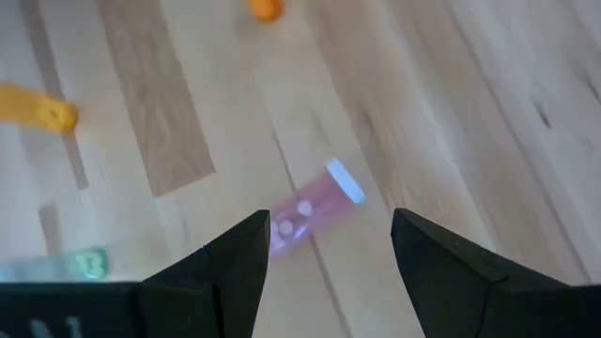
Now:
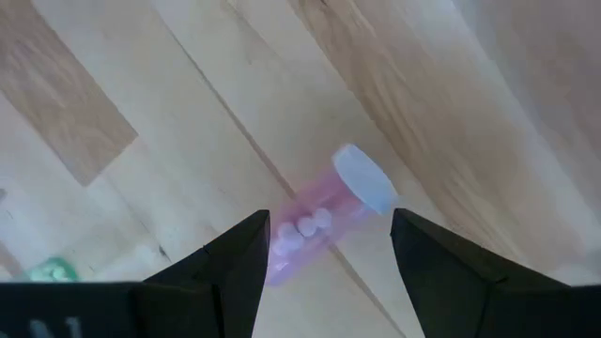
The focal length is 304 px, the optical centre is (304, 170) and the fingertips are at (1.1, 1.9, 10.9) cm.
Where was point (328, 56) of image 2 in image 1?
[363, 153]
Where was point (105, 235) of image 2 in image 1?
[150, 239]
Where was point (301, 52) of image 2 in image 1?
[347, 147]
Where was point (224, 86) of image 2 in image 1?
[290, 156]
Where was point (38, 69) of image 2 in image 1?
[164, 110]
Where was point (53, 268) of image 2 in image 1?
[93, 256]
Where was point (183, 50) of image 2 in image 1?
[271, 127]
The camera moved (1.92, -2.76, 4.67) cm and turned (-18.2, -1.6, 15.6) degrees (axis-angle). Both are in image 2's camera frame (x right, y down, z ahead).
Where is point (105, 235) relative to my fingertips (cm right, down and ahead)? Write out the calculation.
Same point in image 1: (150, 239)
Lens distortion: small
With the camera's turn undone = (150, 239) rotated by (18.2, 1.6, -15.6) degrees = (176, 178)
Shift in x = 176 − 105 = 71 px
Pixels from centre = 176 − 304 = -128 px
Depth = (focal length × move right − pixels from centre × move ahead) ÷ shift = (304 × 1.92 − (-128) × 4.67) ÷ 71 = (583.68 − (-597.76)) ÷ 71 = 1181.44 ÷ 71 = 16.6 cm
Right of the camera = (x − centre x) × depth ÷ focal length = (105 − 304) × 16.6 ÷ 304 = -10.9 cm
Down from the camera = (y − centre y) × depth ÷ focal length = (235 − 170) × 16.6 ÷ 304 = 3.5 cm
From the fingertips = (right, down, depth) − fingertips = (-10.9, 3.5, 16.6) − (1.1, 1.9, 10.9) = (-12.0, 1.6, 5.7) cm
Between the fingers? no
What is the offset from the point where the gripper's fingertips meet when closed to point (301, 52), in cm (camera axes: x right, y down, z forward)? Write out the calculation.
Same point in image 1: (347, 147)
Lens distortion: small
With the camera's turn undone = (347, 147) rotated by (18.2, 1.6, -15.6) degrees = (337, 31)
Shift in x = 337 − 301 = 36 px
Pixels from centre = 337 − 304 = 33 px
Depth = (focal length × move right − pixels from centre × move ahead) ÷ shift = (304 × 1.92 − 33 × 4.67) ÷ 36 = (583.68 − 154.11) ÷ 36 = 429.57 ÷ 36 = 11.9 cm
Right of the camera = (x − centre x) × depth ÷ focal length = (301 − 304) × 11.9 ÷ 304 = -0.1 cm
Down from the camera = (y − centre y) × depth ÷ focal length = (52 − 170) × 11.9 ÷ 304 = -4.6 cm
From the fingertips = (right, down, depth) − fingertips = (-0.1, -4.6, 11.9) − (1.1, 1.9, 10.9) = (-1.2, -6.5, 1.0) cm
Between the fingers? no
